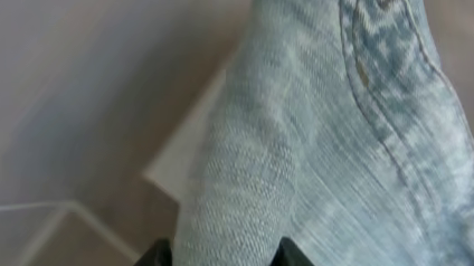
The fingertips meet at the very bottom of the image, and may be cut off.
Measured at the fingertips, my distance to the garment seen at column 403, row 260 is 14 centimetres.
